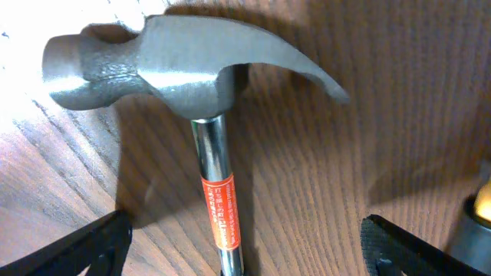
What's the camera depth reading for the hammer? 5.3 cm
teleop check: sideways distance from claw to the hammer? 1.4 cm left
vertical offset of the hammer from the tool axis in the end effector's frame? 6.3 cm up
